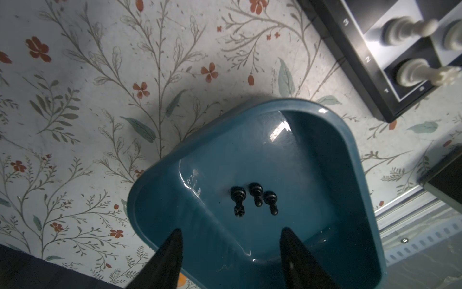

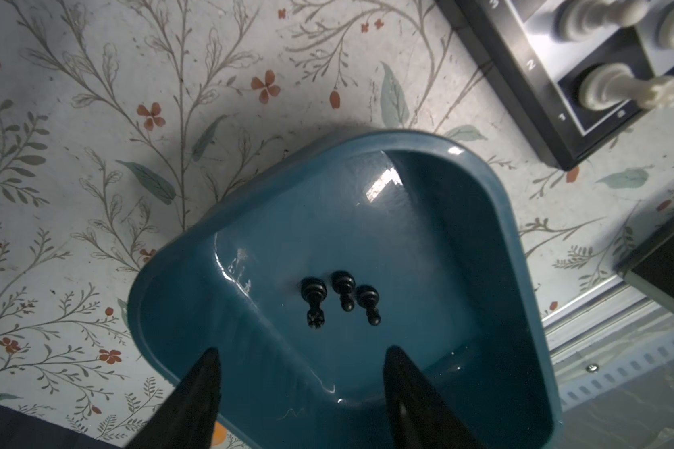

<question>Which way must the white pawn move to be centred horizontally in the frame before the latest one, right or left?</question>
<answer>Left</answer>
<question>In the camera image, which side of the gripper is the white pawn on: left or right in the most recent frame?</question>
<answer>Right</answer>
